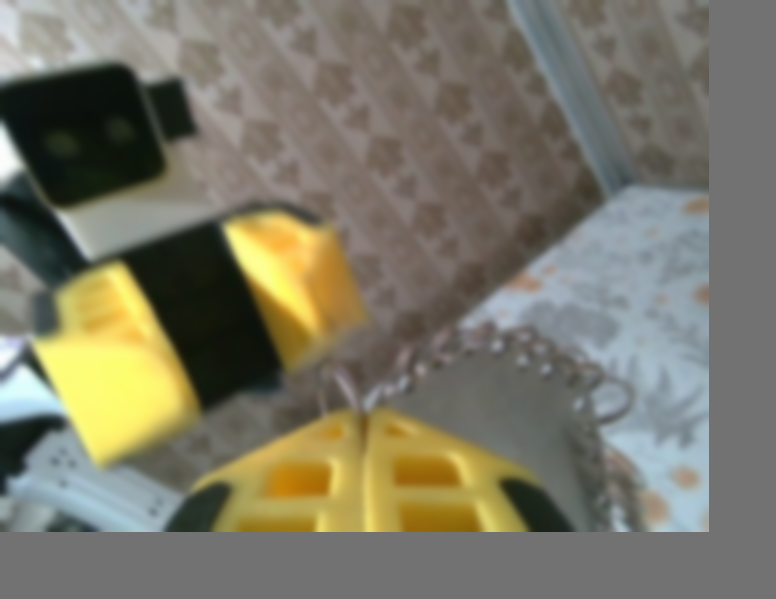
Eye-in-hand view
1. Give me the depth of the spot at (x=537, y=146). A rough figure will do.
Close to 75 centimetres.
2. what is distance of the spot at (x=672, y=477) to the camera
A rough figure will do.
Depth: 37 centimetres.
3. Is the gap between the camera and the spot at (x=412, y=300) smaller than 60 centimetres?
No
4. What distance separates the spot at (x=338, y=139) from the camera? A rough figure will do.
Roughly 68 centimetres.
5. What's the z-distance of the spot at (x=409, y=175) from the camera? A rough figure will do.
72 centimetres or so.
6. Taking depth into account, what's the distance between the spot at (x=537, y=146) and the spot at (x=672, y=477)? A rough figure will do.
55 centimetres
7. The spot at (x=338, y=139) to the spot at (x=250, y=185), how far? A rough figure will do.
It's about 16 centimetres.
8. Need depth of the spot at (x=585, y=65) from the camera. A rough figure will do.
Depth: 69 centimetres.
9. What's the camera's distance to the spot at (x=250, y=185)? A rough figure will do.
The camera is 67 centimetres from the spot at (x=250, y=185).
